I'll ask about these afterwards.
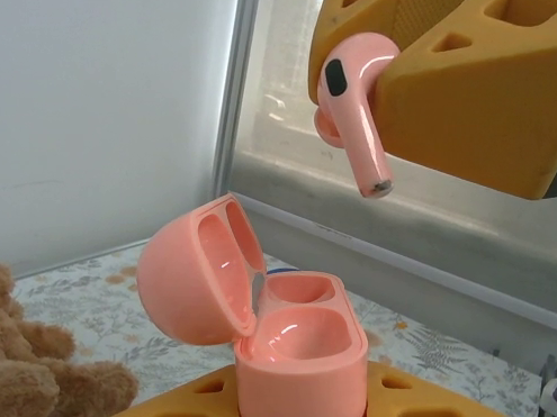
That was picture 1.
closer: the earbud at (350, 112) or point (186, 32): earbud at (350, 112)
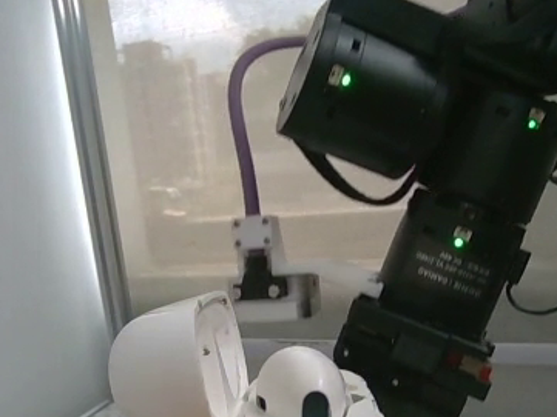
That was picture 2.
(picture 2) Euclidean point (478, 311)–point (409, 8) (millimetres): 132
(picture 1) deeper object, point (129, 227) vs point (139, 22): point (129, 227)
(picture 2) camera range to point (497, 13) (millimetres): 277
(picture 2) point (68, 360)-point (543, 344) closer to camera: point (543, 344)
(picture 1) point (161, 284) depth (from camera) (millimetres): 66
